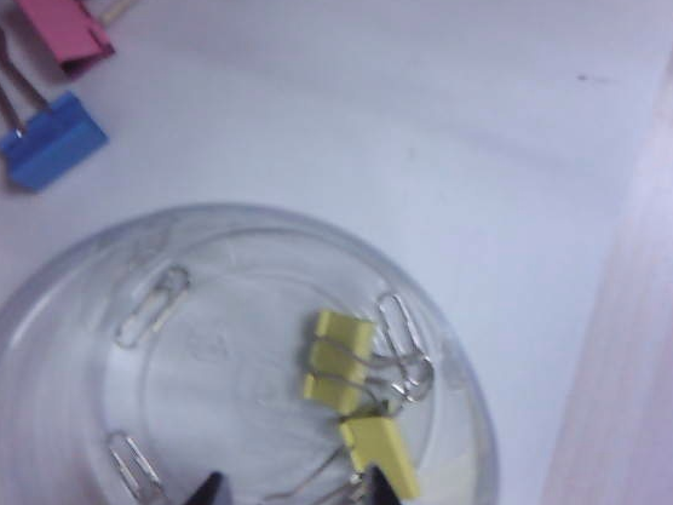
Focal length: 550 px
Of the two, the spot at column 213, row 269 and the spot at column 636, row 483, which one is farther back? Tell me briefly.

That's the spot at column 636, row 483.

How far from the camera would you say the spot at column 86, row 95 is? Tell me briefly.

About 0.163 meters.

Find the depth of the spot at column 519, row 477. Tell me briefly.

0.160 meters.

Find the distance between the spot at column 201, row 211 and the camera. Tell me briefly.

Roughly 0.162 meters.

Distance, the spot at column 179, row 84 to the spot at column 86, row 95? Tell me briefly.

Somewhere around 0.027 meters.

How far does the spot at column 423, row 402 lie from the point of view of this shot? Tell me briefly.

It's roughly 0.161 meters from the lens.

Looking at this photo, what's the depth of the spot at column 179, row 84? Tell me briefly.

Looks like 0.163 meters.

